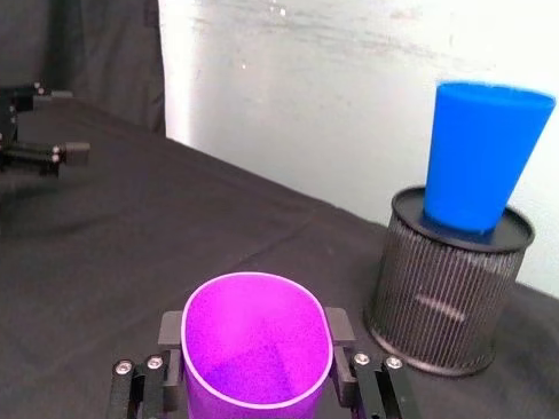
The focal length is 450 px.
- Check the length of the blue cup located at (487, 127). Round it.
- 0.09 m
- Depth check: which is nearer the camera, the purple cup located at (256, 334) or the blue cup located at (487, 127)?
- the purple cup
